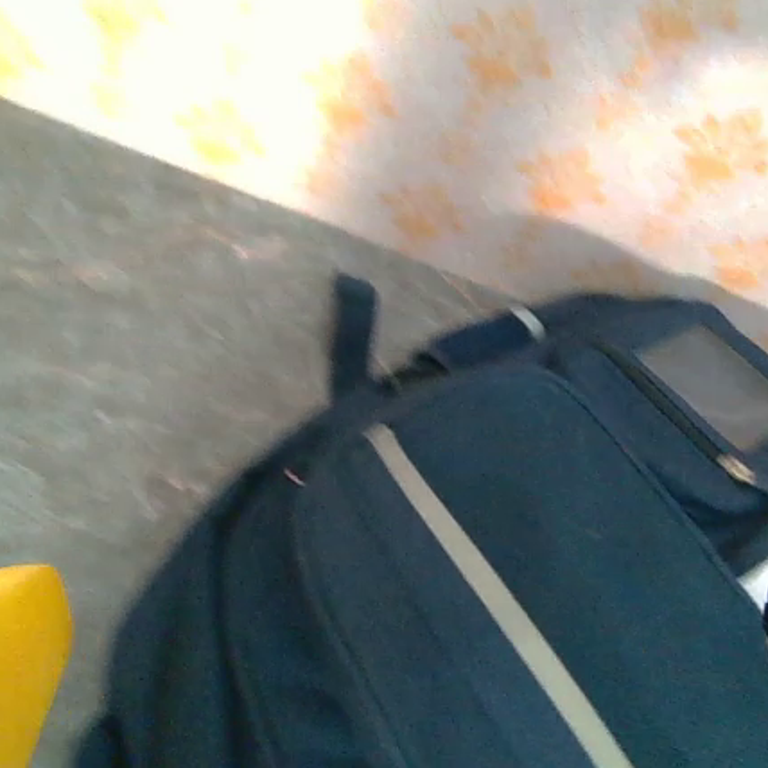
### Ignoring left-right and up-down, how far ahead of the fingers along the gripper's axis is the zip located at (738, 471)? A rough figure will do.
around 21 cm

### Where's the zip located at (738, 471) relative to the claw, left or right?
right

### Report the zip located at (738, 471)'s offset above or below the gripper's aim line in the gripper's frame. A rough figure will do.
down 13 cm

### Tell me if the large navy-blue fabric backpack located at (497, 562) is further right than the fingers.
yes

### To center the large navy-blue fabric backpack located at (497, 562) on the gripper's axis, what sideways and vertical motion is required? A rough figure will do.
right 3 cm, then down 11 cm

